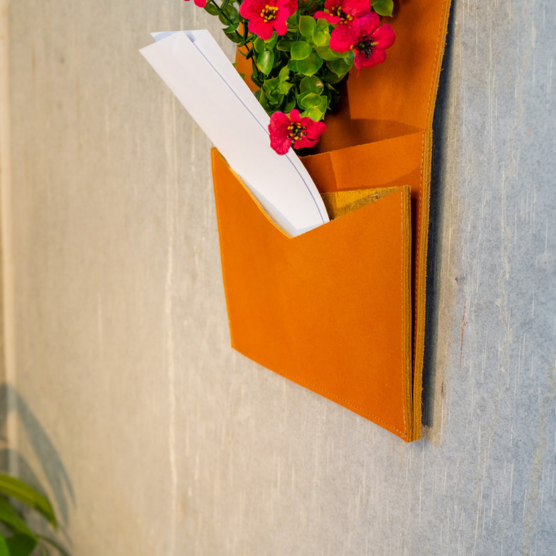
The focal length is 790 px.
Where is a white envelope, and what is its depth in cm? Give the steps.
Location: (236, 126)
Endpoints: (165, 32), (314, 228)
Size in the image = √((314 - 165)² + (228 - 32)²) = 246 px
Physical size ≈ 17.2 cm
Distance = focal length · physical size / size in the image = 790 · 17.2 / 246 = 55.2 cm
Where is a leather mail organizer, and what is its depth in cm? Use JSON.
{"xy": [366, 238], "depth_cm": 50.8}
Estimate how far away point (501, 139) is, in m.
0.469
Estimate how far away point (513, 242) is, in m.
0.468
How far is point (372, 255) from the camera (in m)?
0.505
